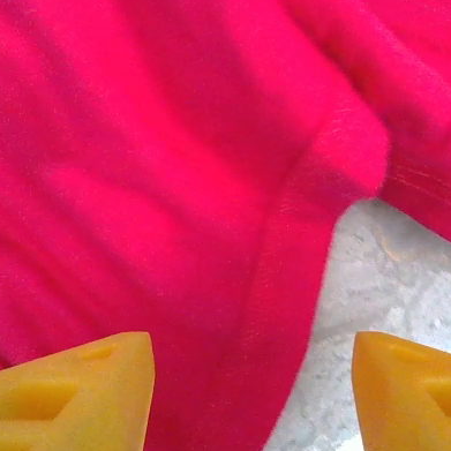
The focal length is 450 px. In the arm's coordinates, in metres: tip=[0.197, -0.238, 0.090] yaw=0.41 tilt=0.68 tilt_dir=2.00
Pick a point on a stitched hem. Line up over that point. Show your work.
Stitched hem: at (275, 291)
Going straight down, the gripper lands at: (255, 331)
Offset right in the image ~ 0.007 m
Offset up in the image ~ 0.014 m
Image right, in the arm's axes = (cos(yaw), sin(yaw)) = (cos(0.41), sin(0.41)) = (0.917, 0.399)
Image up, in the arm's axes = (-sin(yaw), cos(yaw)) = (-0.399, 0.917)
Move = offset right * image right + offset up * image up = 0.007 * (0.917, 0.399) + 0.014 * (-0.399, 0.917) = (0.001, 0.016) m
New position = tip + move = (0.197, -0.238) + (0.001, 0.016) = (0.198, -0.222) m
Distance to move = sqrt(0.001**2 + 0.016**2) = 0.016 m
Lined up to begin with (within 0.02 m)? 0.016 < 0.02, so yes
